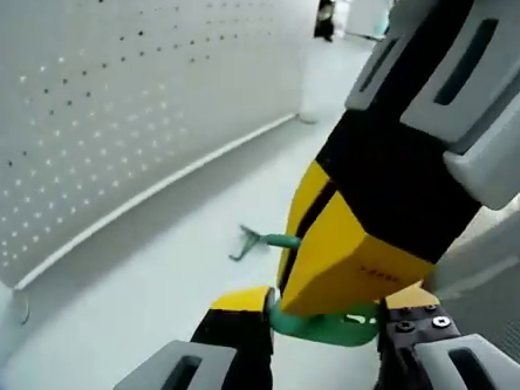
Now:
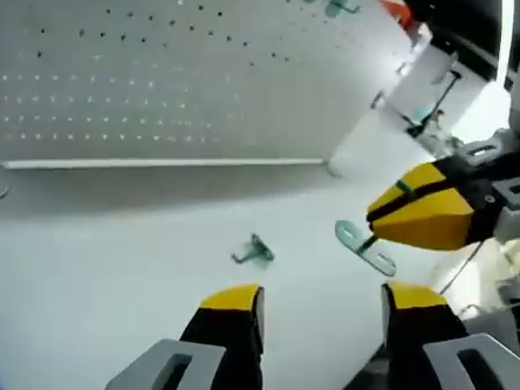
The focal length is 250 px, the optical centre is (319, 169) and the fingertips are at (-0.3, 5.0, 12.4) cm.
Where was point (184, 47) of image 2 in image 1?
[108, 85]
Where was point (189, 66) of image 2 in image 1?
[121, 98]
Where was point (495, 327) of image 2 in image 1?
out of view
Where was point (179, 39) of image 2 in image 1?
[99, 81]
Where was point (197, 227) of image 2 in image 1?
[190, 243]
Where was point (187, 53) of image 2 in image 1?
[114, 88]
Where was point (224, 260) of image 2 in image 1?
[222, 263]
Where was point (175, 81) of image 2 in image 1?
[117, 118]
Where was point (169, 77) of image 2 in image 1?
[110, 118]
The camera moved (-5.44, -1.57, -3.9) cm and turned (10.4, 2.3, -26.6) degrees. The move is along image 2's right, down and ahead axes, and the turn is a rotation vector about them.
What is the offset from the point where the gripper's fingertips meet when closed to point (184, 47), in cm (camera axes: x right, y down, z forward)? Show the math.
Match in image 1: (108, 85)
Lens distortion: too large to triangulate
Estimated depth ≈ 23.3 cm
Right of the camera ≈ -15.7 cm
Down from the camera ≈ -14.1 cm
Offset = (right, down, depth) − fingertips = (-15.7, -14.1, 23.3) − (-0.3, 5.0, 12.4) = (-15.4, -19.1, 10.9) cm
Is that point where the fingertips would close? no
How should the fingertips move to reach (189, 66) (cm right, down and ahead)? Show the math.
Match in image 1: (121, 98)
Lens distortion: too large to triangulate
Estimated depth ≈ 25.5 cm
Right of the camera ≈ -15.9 cm
Down from the camera ≈ -12.6 cm
Offset = (right, down, depth) − fingertips = (-15.9, -12.6, 25.5) − (-0.3, 5.0, 12.4) = (-15.6, -17.6, 13.1) cm
Is that point where the fingertips would close? no
